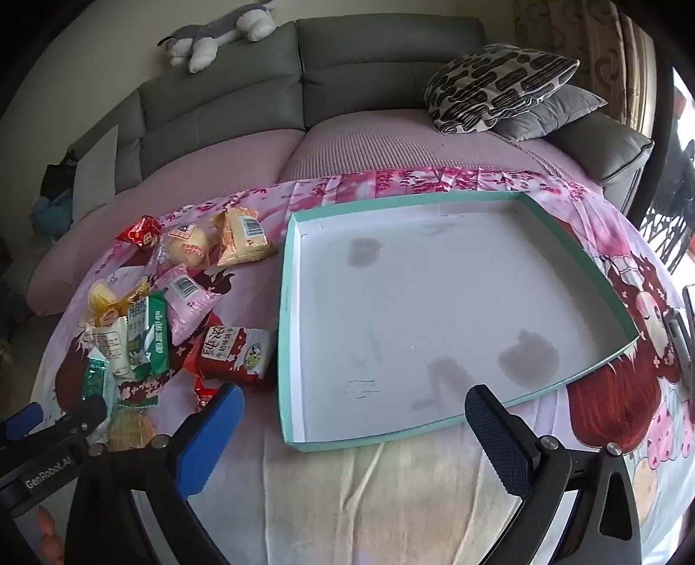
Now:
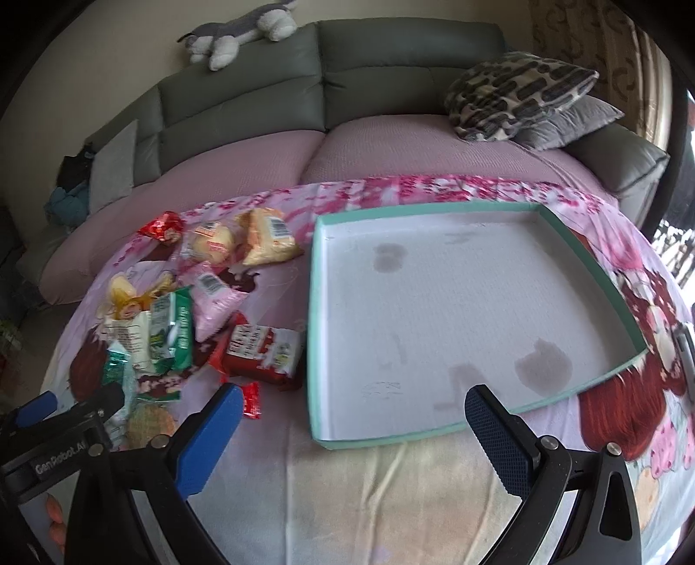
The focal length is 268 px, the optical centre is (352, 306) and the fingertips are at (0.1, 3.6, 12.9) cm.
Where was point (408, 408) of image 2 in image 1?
[384, 407]
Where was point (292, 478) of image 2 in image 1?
[268, 482]
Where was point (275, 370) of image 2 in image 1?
[247, 371]
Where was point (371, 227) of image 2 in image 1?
[346, 222]
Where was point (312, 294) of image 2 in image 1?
[284, 293]
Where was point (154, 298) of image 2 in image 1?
[131, 303]
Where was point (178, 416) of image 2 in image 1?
[157, 422]
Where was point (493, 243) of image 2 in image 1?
[473, 233]
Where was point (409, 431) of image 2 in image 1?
[387, 431]
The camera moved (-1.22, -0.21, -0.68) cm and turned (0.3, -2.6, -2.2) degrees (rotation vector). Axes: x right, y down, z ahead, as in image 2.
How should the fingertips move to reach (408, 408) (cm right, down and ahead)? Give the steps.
Same point in image 1: (384, 407)
Lens distortion: too large to triangulate
Depth by eye: about 17.0 cm
Right of the camera: about 3.8 cm
Down from the camera: about 6.9 cm
From the fingertips = (right, down, depth) - fingertips = (3.8, 6.9, 17.0) - (0.1, 3.6, 12.9) = (3.7, 3.3, 4.1) cm
Is that point where the fingertips would close? no
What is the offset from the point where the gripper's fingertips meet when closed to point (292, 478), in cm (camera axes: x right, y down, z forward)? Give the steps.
Same point in image 1: (268, 482)
Lens distortion: too large to triangulate
Depth by eye: about 14.8 cm
Right of the camera: about -4.0 cm
Down from the camera: about 11.3 cm
From the fingertips = (right, down, depth) - fingertips = (-4.0, 11.3, 14.8) - (0.1, 3.6, 12.9) = (-4.1, 7.7, 1.9) cm
Is that point where the fingertips would close? no
